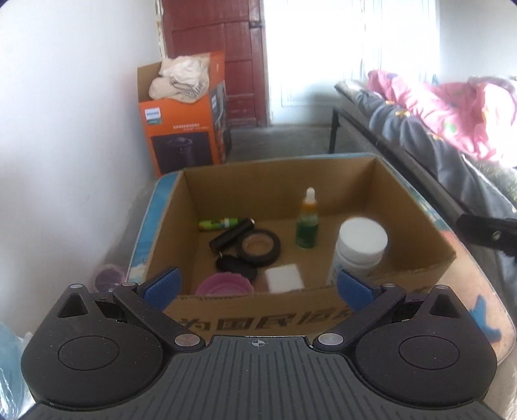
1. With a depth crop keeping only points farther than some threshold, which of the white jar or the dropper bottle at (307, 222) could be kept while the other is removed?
The dropper bottle
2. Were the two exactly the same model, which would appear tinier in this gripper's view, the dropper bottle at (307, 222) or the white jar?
The dropper bottle
